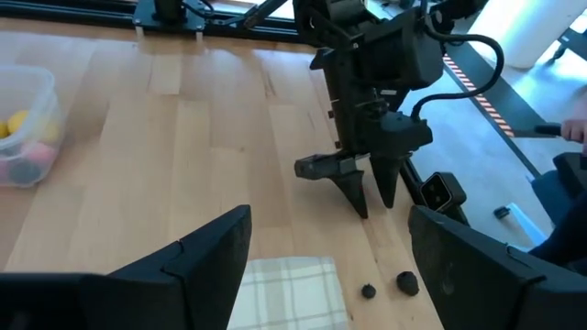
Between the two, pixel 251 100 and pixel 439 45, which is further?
pixel 251 100

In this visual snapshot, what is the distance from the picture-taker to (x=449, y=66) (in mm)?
2576

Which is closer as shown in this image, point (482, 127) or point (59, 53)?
point (59, 53)

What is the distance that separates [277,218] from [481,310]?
31.2 cm

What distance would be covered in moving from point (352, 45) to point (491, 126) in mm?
2195

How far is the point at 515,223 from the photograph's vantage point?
1.520m

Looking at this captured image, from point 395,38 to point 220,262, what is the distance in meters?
0.293

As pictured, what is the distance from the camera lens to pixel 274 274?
308mm

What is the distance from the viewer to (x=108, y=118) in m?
0.413

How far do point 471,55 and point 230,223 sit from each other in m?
3.354

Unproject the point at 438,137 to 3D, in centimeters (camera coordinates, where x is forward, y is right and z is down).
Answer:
(186.1, 89.6, -19.0)

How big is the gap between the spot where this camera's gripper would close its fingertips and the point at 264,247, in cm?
24.9

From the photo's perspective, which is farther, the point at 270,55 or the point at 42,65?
the point at 270,55

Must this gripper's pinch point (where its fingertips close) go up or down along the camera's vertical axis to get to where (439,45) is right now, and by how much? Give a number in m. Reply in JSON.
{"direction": "up", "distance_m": 0.148}

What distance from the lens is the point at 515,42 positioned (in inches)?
105.28

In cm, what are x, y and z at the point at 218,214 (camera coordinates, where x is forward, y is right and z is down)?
(35.7, -9.3, 5.6)

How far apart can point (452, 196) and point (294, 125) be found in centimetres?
25.4

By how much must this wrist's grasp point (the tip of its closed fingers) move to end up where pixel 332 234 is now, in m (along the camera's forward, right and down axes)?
(0.264, 0.035, 0.064)

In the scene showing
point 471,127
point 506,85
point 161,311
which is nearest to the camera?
point 161,311

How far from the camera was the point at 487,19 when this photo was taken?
2.808 metres

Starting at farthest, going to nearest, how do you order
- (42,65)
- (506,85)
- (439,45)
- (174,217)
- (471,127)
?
(506,85), (471,127), (42,65), (174,217), (439,45)

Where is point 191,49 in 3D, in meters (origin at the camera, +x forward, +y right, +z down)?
(0.557, -0.198, -0.223)

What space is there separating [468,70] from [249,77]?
8.713 ft

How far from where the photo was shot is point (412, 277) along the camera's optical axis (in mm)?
344

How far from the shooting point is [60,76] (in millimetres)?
444

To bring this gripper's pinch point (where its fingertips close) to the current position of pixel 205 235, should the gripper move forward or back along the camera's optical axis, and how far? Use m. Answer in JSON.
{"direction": "back", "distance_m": 0.029}

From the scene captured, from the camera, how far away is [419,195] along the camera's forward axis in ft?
1.425
